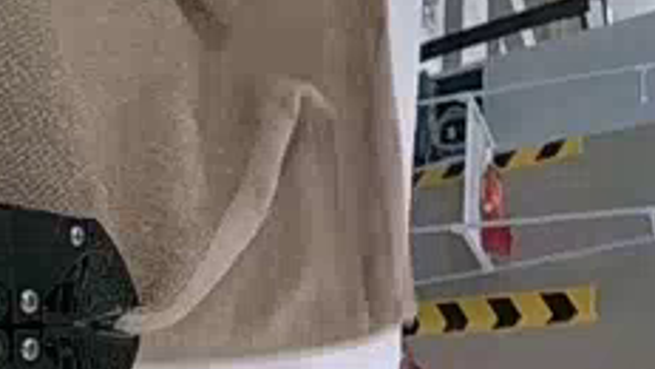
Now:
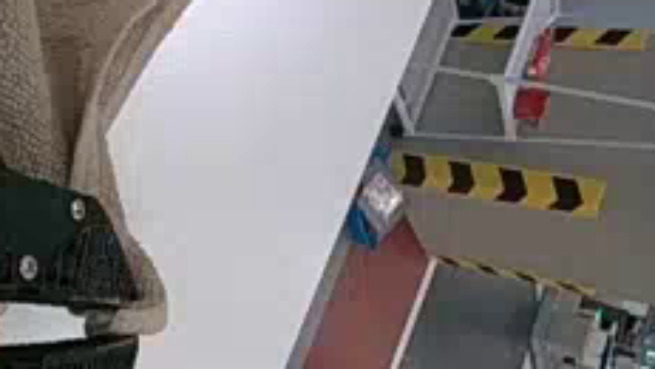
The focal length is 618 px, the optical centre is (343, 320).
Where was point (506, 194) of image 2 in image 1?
[501, 321]
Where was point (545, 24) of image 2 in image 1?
[485, 161]
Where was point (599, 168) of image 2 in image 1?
[583, 275]
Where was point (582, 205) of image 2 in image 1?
[578, 313]
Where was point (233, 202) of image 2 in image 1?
out of view
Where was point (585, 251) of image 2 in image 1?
[595, 349]
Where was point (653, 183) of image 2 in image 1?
[638, 275]
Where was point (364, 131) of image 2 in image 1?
out of view
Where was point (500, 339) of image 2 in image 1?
out of view
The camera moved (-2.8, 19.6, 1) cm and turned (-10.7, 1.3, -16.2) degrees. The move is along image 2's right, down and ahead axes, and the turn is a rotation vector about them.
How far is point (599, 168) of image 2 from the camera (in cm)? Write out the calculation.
In image 1: (583, 275)
Lens distortion: small
Corrected for the turn = (583, 275) rotated by (10.7, -1.3, 16.2) degrees = (591, 227)
Disparity in y = 227 - 168 = 59 px
Pixels from centre = 227 - 320 = -93 px
Depth = (focal length * move down - pixels from centre * move ahead) / disparity = (618 * 19.6 - (-93) * 1) / 59 = (12112.8 - (-93)) / 59 = 12205.8 / 59 = 206.9 cm
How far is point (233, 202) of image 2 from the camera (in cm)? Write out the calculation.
In image 1: out of view, so can't triangulate
Depth ~ 35.5 cm
